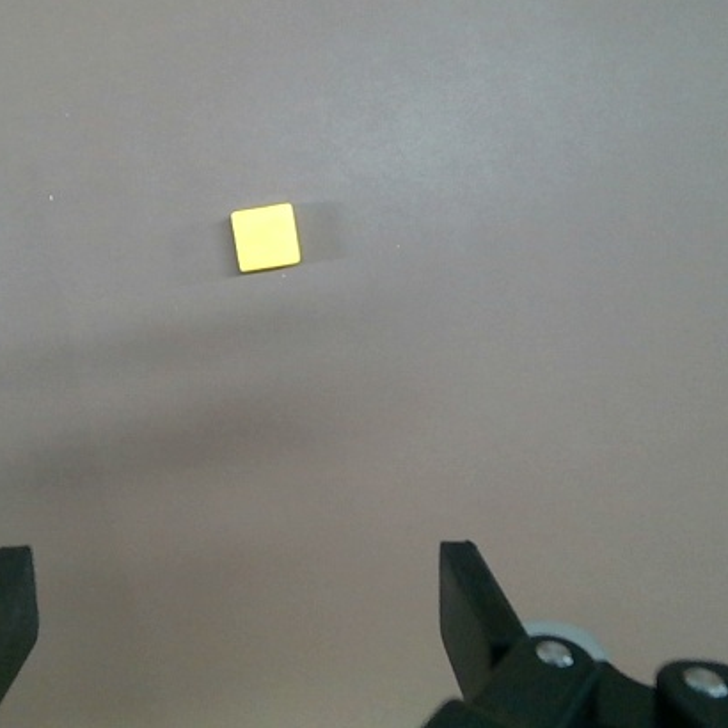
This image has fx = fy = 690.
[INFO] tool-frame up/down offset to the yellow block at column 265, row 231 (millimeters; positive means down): -72
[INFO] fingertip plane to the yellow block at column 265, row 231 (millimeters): 410
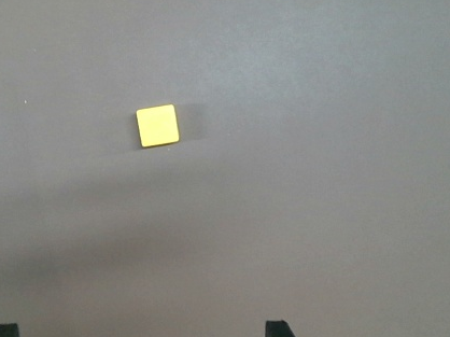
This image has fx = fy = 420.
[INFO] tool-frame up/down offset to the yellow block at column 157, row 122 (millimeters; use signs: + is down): -87
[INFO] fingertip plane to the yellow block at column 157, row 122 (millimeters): 402
